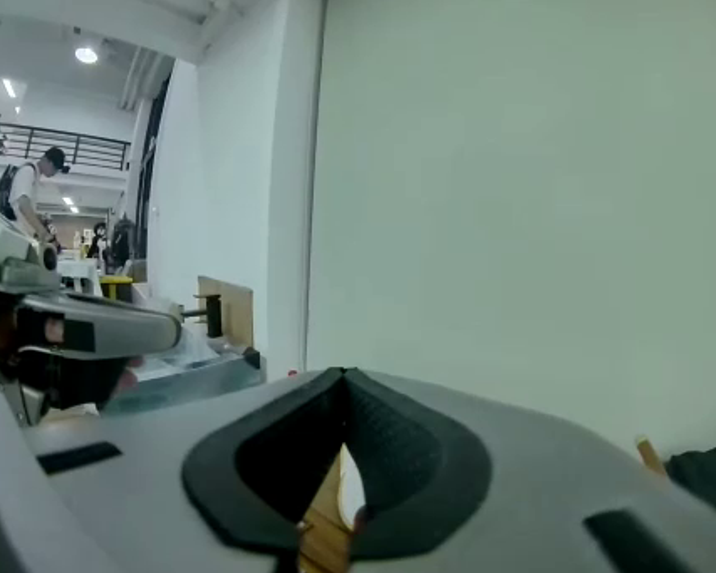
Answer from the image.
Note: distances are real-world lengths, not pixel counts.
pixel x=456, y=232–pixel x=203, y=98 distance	176.5 cm
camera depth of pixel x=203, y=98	119.4 cm
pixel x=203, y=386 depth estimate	67.1 cm
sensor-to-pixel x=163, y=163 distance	177.6 cm
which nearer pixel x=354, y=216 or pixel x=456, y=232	Pixel x=456, y=232
